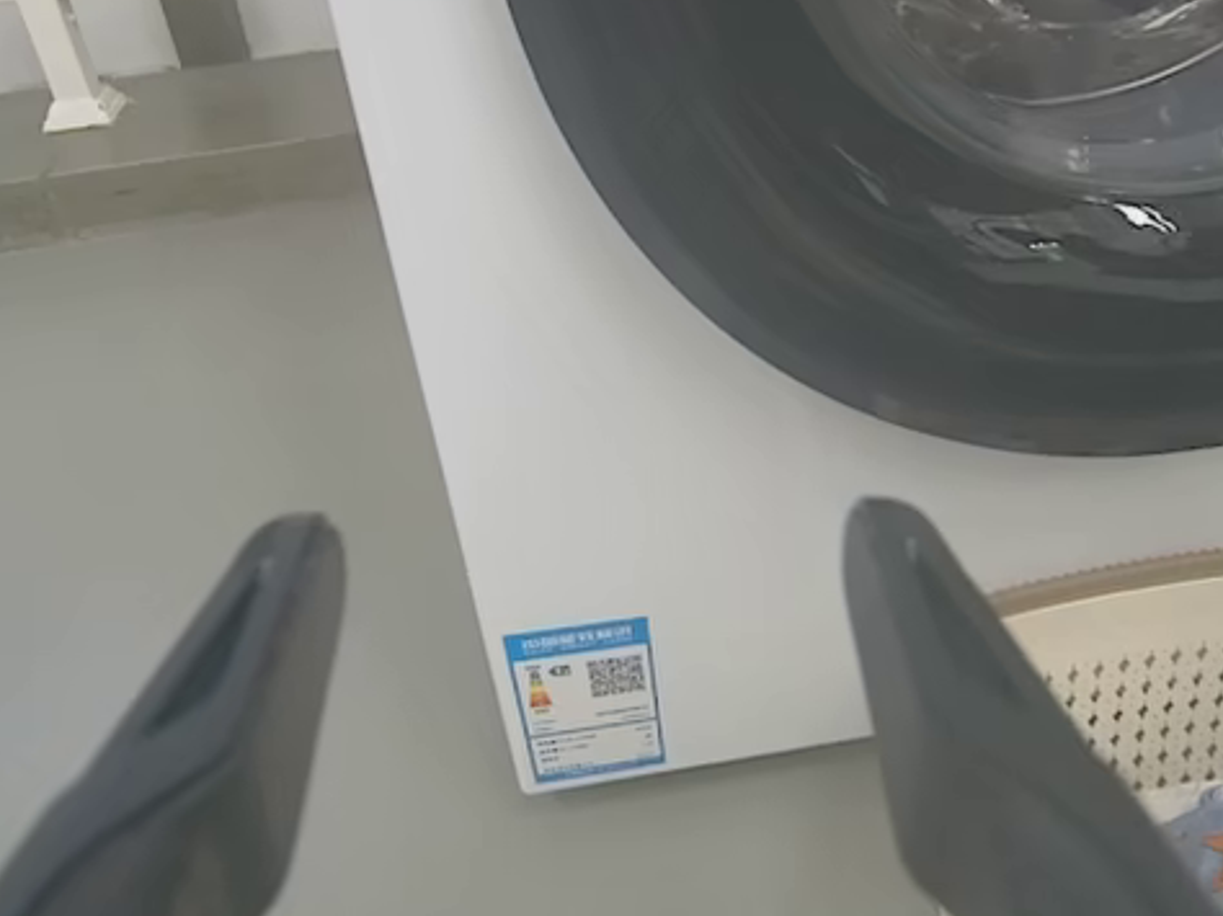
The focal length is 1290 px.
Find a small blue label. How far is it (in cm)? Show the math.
Location: (579, 672)
Edge pixels: (517, 710), (657, 690)
Size in pixels = sqrt((657 - 517)^2 + (710 - 690)^2) = 141 px
Actual size ≈ 6.3 cm
Depth = focal length * actual size / size in pixels = 1290 * 6.3 / 141 = 57.6 cm
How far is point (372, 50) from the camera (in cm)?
41.5
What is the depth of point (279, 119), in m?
1.152
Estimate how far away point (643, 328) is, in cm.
47.5
